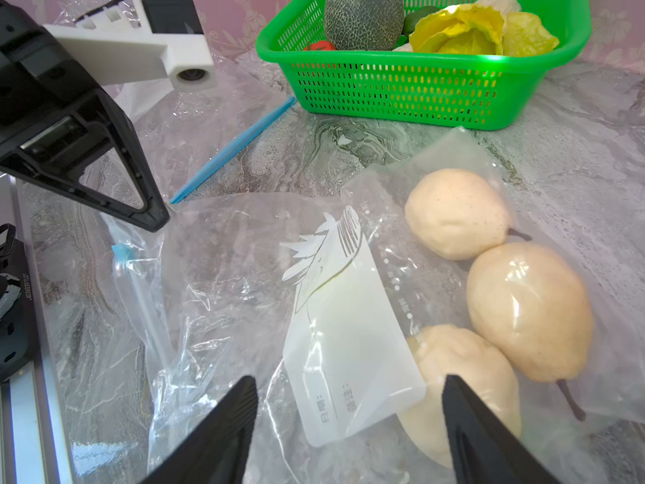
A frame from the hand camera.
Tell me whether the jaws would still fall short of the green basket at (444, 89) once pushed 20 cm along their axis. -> Yes.
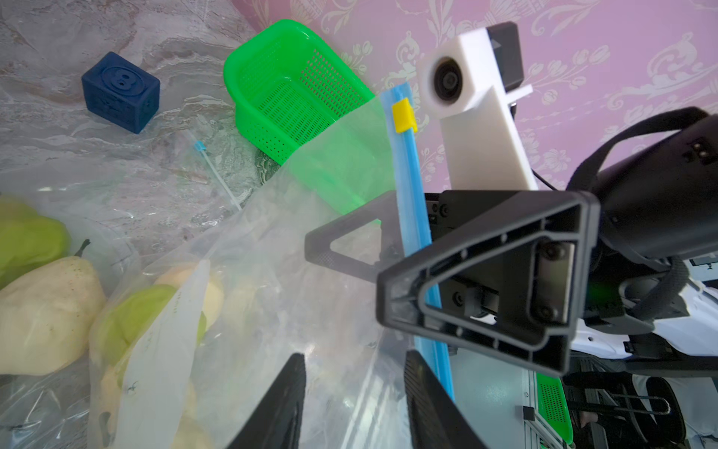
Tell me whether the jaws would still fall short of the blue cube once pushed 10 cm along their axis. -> Yes.
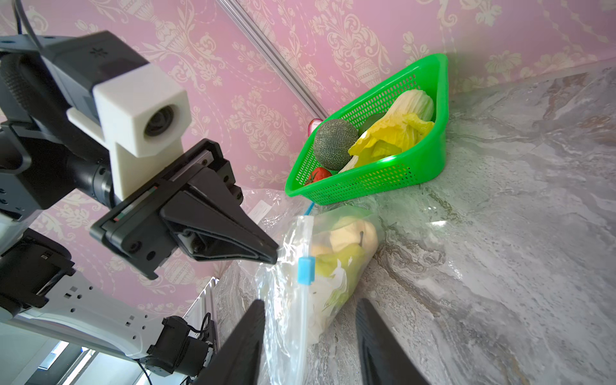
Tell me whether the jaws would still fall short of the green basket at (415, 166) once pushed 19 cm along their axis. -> Yes.
